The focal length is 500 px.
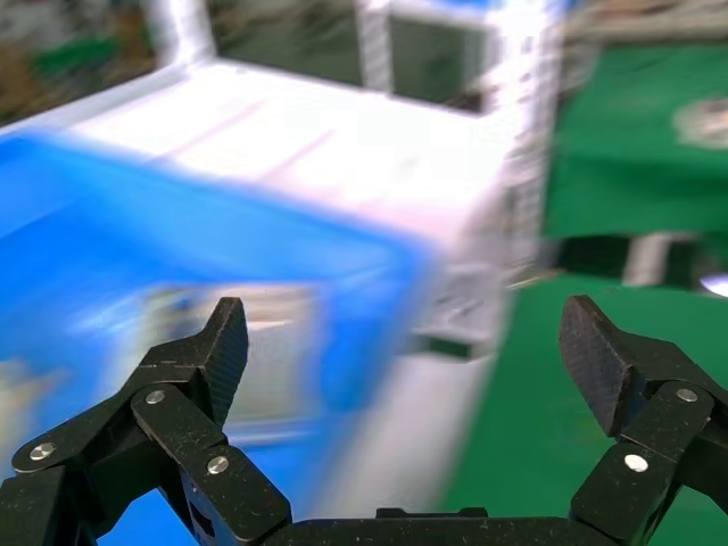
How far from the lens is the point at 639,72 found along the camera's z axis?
1663mm

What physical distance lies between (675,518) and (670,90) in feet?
4.72

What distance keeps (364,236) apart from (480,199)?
0.634 ft

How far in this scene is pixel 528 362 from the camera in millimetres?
646

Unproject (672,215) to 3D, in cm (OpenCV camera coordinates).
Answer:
(80.9, -15.1, 128.4)

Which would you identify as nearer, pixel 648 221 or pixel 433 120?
pixel 433 120

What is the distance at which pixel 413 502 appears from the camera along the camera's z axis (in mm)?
598

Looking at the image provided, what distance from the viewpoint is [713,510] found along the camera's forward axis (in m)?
0.47

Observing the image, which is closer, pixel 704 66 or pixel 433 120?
pixel 433 120

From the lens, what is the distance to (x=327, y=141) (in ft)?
1.98

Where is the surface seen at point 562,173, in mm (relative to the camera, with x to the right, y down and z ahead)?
(540, -271, 1343)

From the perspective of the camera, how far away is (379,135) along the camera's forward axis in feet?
1.95

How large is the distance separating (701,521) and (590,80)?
61.19 inches

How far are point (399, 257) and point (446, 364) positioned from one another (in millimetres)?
496

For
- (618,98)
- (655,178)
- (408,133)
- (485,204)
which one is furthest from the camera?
(618,98)

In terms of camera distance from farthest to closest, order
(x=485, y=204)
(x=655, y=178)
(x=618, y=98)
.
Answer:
(x=618, y=98) > (x=655, y=178) > (x=485, y=204)

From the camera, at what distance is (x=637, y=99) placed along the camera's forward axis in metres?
1.47

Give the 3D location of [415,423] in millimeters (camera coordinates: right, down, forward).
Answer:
(74, 217, 708)

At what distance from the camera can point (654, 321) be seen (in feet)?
2.24

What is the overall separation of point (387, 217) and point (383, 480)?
362 mm

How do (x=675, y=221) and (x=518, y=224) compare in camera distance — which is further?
(x=675, y=221)

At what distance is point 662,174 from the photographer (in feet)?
4.04

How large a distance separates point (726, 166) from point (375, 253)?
3.997 feet
